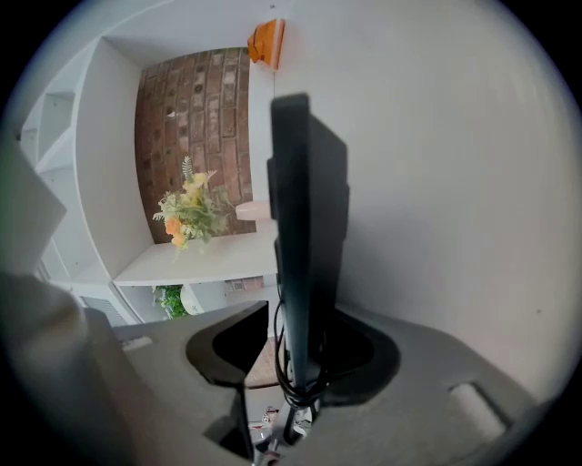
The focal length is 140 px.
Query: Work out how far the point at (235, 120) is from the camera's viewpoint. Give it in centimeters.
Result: 40.2 cm from the camera.
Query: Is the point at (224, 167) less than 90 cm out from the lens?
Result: yes
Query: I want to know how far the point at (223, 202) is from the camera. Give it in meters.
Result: Its depth is about 0.341 m.
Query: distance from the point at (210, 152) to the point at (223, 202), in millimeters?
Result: It's about 261 mm.
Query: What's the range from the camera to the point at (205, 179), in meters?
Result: About 0.324 m.
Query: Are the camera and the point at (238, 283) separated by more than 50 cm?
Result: yes
